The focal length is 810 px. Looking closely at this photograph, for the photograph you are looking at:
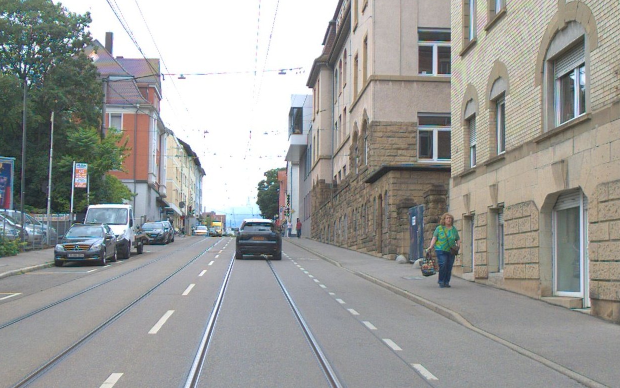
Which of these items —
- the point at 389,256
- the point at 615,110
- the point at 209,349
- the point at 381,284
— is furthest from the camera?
the point at 389,256

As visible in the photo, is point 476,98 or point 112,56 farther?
point 112,56

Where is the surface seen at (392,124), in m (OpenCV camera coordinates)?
(3.92, -3.15, 38.85)

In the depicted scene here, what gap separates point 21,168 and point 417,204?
26.5 metres

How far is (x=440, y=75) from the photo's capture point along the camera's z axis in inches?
1560

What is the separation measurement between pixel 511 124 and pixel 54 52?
36.9 m

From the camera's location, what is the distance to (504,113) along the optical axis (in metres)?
20.2

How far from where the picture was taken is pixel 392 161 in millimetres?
38702

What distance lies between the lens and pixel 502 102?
20108 mm

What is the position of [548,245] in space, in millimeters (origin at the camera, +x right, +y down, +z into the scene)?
(4797, 991, 16473)

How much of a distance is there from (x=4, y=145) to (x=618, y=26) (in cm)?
4291

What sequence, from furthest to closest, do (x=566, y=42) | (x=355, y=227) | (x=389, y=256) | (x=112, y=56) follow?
1. (x=112, y=56)
2. (x=355, y=227)
3. (x=389, y=256)
4. (x=566, y=42)

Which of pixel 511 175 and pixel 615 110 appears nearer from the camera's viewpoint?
pixel 615 110

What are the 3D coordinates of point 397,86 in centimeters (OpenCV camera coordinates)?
(416, -489, 3907)

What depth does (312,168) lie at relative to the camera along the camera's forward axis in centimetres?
7185

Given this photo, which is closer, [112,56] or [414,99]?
[414,99]

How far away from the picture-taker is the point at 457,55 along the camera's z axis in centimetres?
2347

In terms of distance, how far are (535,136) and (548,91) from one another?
1.00 m

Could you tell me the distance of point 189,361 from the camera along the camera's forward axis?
9086mm

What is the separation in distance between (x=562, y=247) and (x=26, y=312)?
34.1 feet

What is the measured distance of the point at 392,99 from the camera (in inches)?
1536

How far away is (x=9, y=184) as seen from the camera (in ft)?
149

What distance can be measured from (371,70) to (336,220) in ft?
53.9
